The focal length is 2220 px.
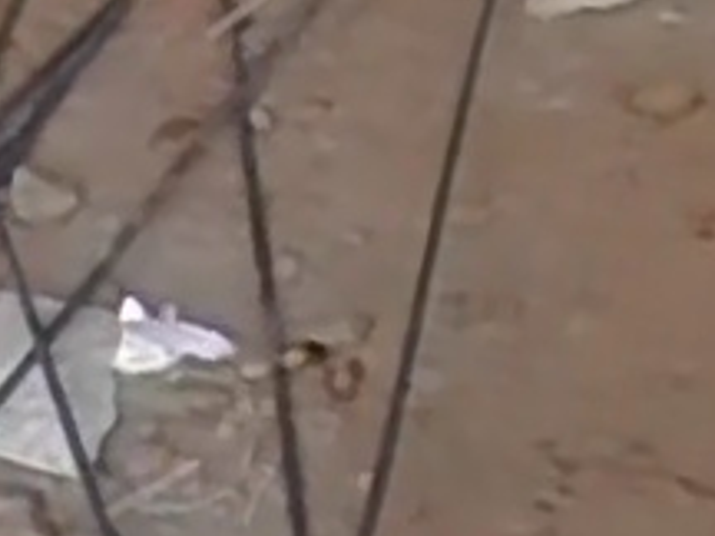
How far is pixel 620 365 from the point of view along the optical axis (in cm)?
103.1

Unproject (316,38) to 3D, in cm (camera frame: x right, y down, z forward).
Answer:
(-2.4, -13.1, 127.9)

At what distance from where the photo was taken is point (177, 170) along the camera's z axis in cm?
117.0

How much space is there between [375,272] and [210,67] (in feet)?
0.724

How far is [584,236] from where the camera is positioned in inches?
43.64

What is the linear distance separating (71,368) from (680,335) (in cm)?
28.3

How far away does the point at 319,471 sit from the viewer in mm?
992

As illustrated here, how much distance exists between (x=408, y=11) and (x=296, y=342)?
1.032ft

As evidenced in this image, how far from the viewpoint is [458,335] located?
3.468 feet

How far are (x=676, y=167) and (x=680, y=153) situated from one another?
11mm

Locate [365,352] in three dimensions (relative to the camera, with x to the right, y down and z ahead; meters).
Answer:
(0.004, 0.040, 1.045)

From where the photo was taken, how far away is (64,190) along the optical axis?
1160mm

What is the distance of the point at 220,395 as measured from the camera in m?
1.027

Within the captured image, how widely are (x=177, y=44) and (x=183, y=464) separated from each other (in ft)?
1.199

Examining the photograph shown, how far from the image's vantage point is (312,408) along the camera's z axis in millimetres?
1023

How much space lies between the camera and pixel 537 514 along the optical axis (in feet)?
3.151

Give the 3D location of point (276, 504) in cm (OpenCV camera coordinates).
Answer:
(-3.5, 10.3, 96.3)
